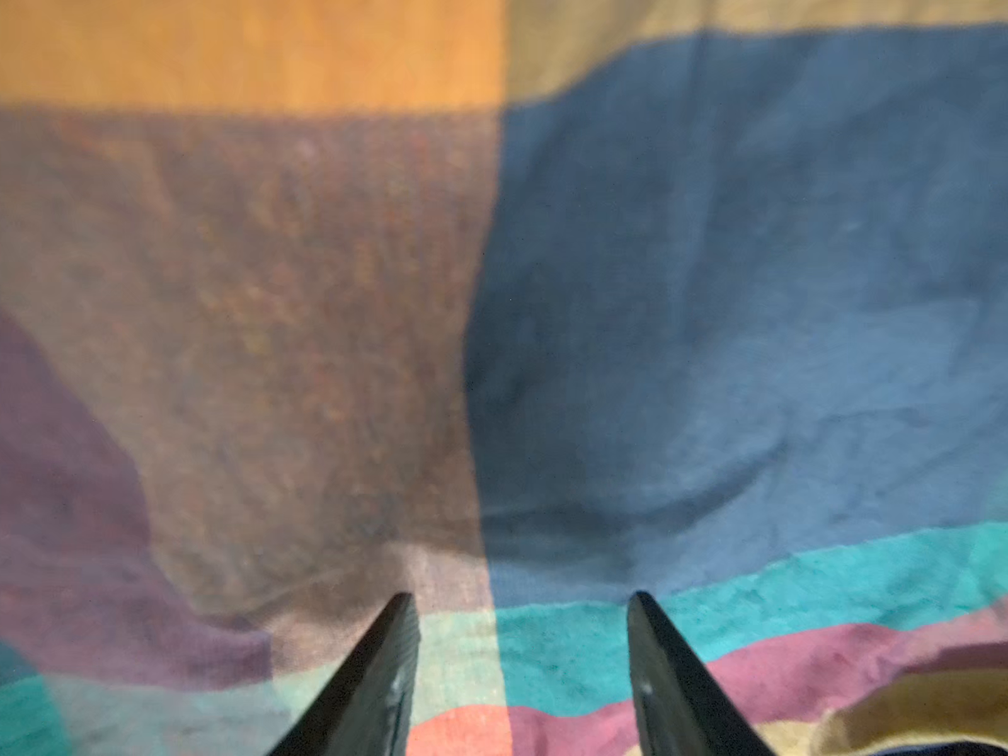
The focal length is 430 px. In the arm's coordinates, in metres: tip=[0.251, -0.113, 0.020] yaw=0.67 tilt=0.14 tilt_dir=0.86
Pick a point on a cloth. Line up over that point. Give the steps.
Cloth: pixel (772, 262)
Spot straight below the gripper: (513, 580)
Error right in the image ≈ 0.043 m
Error up in the image ≈ 0.072 m
Image right, in the arm's axes = (cos(yaw), sin(yaw)) = (cos(0.67), sin(0.67)) = (0.784, 0.621)
Image up, in the arm's axes = (-sin(yaw), cos(yaw)) = (-0.621, 0.784)
Move = error right × image right + error up × image up = 0.043 × (0.784, 0.621) + 0.072 × (-0.621, 0.784) = (-0.011, 0.083) m
New position = tip + move = (0.251, -0.113) + (-0.011, 0.083) = (0.240, -0.030) m
Length of the move = √((-0.011)² + 0.083²) = 0.084 m
Lined up already (within 0.02 m)? 0.084 ≥ 0.02, so no
